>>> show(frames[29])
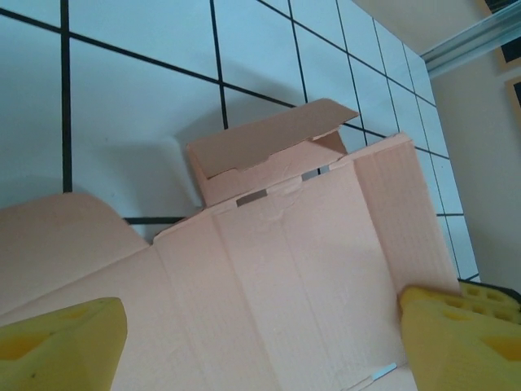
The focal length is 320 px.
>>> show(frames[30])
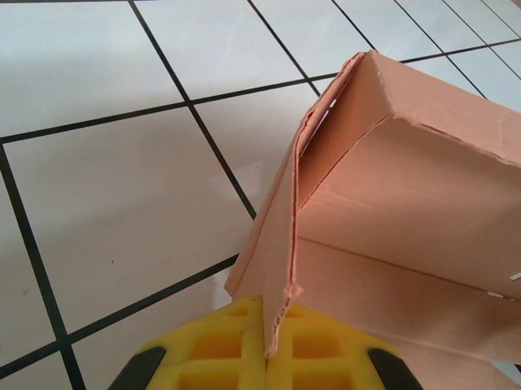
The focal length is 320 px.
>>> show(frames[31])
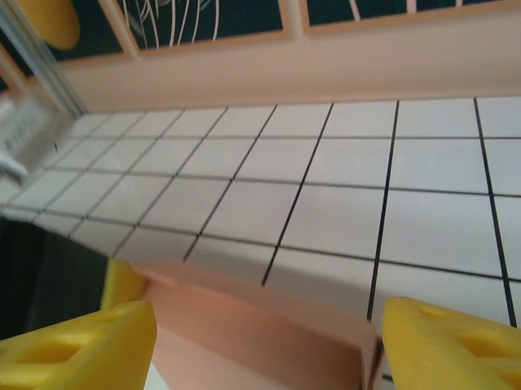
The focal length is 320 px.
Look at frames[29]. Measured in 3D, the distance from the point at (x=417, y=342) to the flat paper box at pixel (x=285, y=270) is 0.120 m.
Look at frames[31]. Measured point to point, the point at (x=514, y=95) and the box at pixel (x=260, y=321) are 0.486 m apart.
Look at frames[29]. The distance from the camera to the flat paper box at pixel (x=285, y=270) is 0.202 m.
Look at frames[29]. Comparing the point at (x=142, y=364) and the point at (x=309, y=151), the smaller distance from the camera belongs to the point at (x=142, y=364).
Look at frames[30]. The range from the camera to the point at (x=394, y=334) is 0.167 m.
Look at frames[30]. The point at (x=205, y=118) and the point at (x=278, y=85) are 0.068 m apart.
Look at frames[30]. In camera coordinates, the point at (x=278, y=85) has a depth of 0.234 m.
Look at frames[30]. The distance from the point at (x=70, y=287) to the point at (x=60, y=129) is 0.082 m.
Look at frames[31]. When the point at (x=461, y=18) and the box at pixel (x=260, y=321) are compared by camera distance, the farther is the point at (x=461, y=18).
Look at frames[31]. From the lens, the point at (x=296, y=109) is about 0.546 m away.
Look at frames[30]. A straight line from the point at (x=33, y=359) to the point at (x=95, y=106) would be 0.126 m long.
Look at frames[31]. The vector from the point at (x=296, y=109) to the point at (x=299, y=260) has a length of 0.310 m.
